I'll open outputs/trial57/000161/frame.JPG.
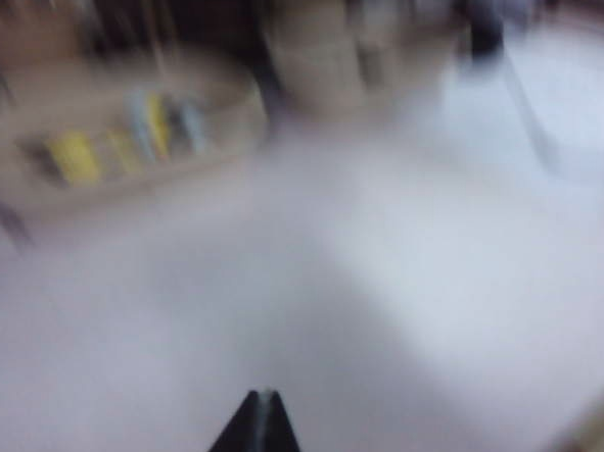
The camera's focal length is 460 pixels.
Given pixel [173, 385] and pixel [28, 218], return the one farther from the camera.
pixel [28, 218]
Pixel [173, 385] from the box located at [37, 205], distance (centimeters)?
16.1 centimeters
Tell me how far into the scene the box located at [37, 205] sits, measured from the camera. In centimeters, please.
29.7 centimeters
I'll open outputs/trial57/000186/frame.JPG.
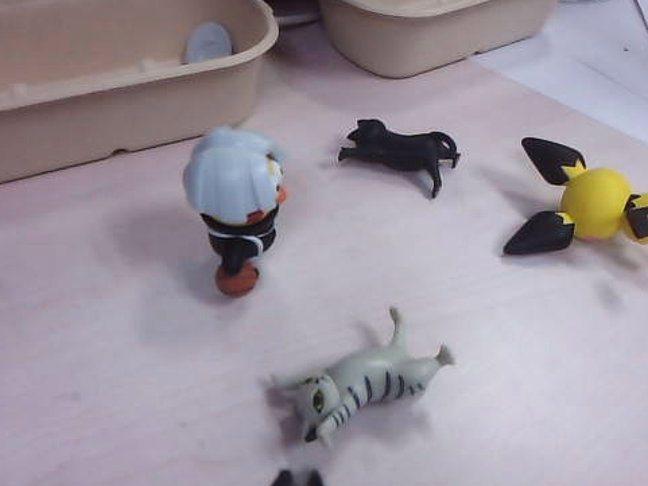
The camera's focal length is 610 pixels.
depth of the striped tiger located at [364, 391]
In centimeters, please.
19.8 centimeters
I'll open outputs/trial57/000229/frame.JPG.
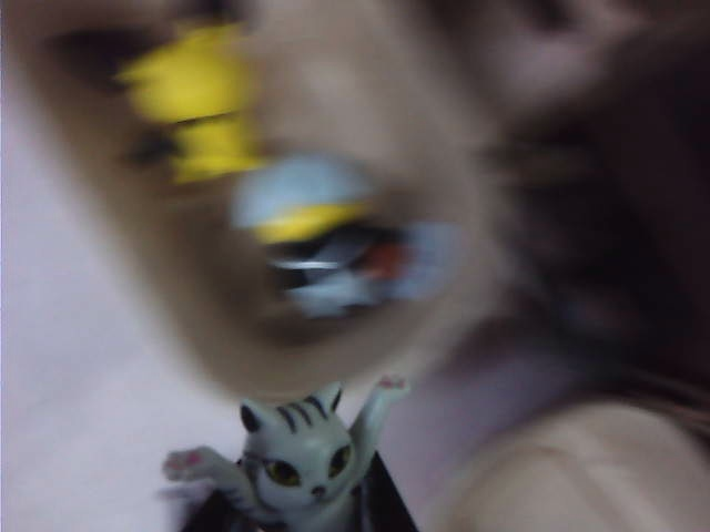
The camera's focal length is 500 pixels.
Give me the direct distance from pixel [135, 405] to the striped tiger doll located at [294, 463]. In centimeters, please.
14.0 centimeters
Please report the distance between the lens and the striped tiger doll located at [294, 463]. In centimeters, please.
8.7 centimeters
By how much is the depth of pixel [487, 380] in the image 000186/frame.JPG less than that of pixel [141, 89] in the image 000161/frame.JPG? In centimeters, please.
14.2 centimeters
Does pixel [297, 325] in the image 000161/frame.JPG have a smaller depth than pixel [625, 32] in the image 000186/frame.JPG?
yes
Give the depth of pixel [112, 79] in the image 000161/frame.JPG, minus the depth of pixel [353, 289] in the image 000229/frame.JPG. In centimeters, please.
16.5 centimeters
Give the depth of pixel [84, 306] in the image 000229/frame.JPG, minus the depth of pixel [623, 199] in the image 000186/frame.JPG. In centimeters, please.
-5.5 centimeters
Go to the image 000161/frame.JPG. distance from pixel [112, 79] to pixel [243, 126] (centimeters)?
10.1 centimeters
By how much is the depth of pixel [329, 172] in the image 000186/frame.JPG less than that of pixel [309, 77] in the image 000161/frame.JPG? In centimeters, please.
4.8 centimeters
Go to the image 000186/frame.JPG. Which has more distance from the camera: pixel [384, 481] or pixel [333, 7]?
pixel [333, 7]
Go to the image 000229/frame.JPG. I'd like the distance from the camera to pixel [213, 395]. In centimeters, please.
20.2 centimeters
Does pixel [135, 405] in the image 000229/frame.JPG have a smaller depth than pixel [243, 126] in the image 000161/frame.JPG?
yes
